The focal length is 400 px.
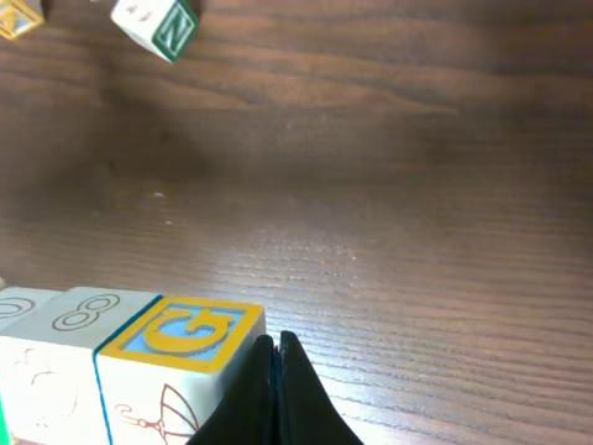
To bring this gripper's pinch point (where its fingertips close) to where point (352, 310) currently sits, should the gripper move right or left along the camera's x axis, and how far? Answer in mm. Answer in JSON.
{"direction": "right", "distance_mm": 36}

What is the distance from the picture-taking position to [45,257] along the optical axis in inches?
9.42

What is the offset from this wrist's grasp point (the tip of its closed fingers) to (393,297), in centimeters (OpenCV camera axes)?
(5.7, 0.3, 11.3)

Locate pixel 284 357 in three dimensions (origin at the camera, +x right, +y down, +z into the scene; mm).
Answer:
(-2, 26, 78)

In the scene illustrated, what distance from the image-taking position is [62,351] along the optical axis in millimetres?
82

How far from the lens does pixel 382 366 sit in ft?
0.676

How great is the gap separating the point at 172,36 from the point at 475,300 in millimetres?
214

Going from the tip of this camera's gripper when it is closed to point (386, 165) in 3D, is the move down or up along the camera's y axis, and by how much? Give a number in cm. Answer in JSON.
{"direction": "up", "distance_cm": 6.4}

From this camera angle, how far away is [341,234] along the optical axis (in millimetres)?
214

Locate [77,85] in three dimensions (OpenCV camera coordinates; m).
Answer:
(-0.141, -0.088, 0.245)

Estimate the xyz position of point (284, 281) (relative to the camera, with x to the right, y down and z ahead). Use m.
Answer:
(-0.007, 0.032, 0.216)

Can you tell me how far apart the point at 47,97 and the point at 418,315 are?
0.855ft

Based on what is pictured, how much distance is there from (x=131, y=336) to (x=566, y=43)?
23.5 centimetres

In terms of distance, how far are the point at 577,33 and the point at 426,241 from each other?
0.408ft

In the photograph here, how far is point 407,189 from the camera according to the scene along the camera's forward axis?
211mm

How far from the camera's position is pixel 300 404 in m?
0.062

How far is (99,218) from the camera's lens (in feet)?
0.773

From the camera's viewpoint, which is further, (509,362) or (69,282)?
(69,282)

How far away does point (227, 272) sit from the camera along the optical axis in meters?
0.221

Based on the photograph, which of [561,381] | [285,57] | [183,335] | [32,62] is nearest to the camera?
[183,335]

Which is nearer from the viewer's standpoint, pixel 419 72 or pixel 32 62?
pixel 419 72

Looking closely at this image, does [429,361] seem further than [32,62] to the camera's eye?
No

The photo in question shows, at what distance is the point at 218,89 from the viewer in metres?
0.230

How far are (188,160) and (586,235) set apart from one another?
0.206 meters

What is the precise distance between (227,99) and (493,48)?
142mm

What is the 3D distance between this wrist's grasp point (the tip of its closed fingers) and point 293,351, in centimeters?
1.7

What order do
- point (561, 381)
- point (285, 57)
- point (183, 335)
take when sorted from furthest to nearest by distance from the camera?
point (285, 57) → point (561, 381) → point (183, 335)
